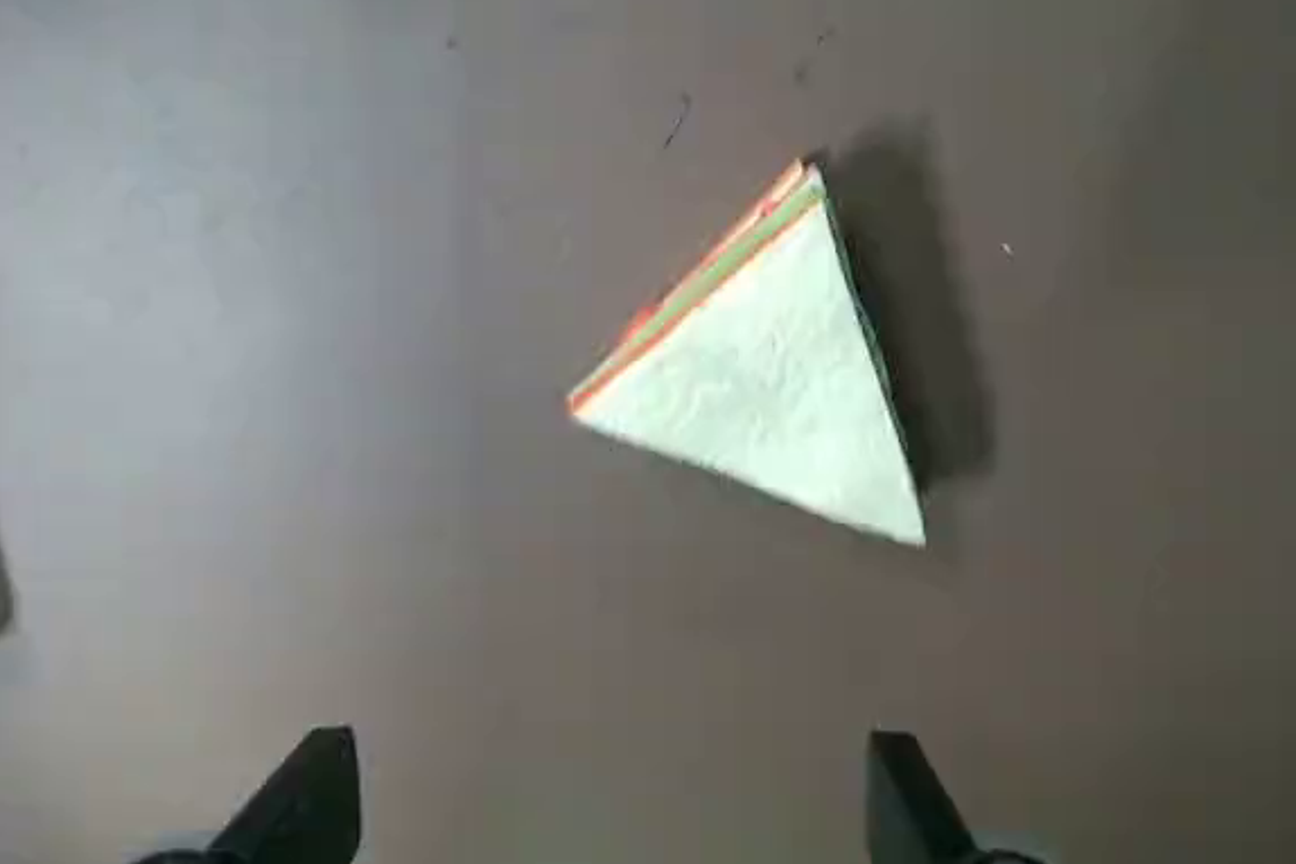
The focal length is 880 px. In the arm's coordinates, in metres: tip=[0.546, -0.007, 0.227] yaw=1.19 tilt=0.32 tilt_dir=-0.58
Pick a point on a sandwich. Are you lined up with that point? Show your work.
Sandwich: at (755, 366)
Spot straight below the gripper: (675, 387)
Offset right in the image ≈ 0.027 m
Offset up in the image ≈ 0.008 m
Image right, in the arm's axes = (cos(yaw), sin(yaw)) = (cos(1.19), sin(1.19)) = (0.372, 0.928)
Image up, in the arm's axes = (-sin(yaw), cos(yaw)) = (-0.928, 0.372)
Move = offset right × image right + offset up × image up = 0.027 × (0.372, 0.928) + 0.008 × (-0.928, 0.372) = (0.003, 0.028) m
New position = tip + move = (0.546, -0.007) + (0.003, 0.028) = (0.549, 0.021) m
Length of the move = √(0.003² + 0.028²) = 0.028 m
Lined up (within 0.02 m)? 0.028 ≥ 0.02, so no
